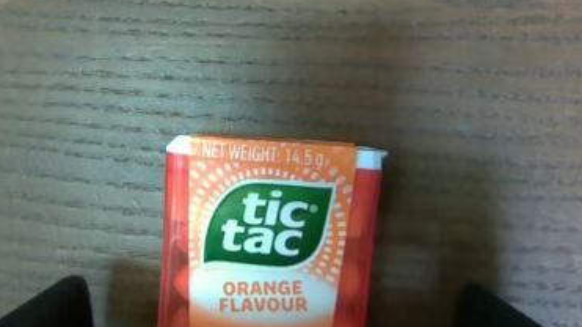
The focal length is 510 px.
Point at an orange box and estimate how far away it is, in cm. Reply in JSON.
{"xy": [269, 220], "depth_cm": 8.4}
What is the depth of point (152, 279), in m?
0.11
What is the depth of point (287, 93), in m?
0.10
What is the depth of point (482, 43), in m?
0.10
